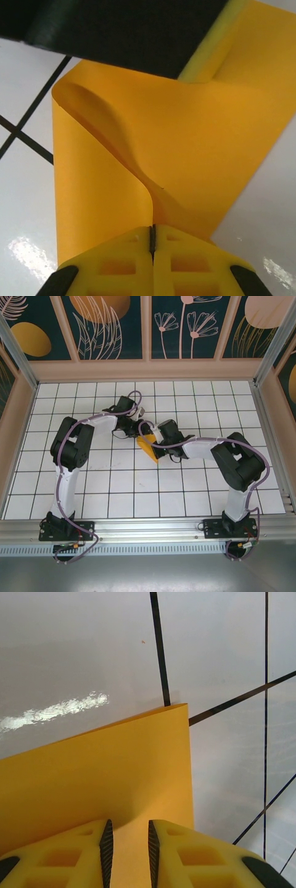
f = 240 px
distance from fingertips to the sheet at x=78, y=783: 0.03 metres
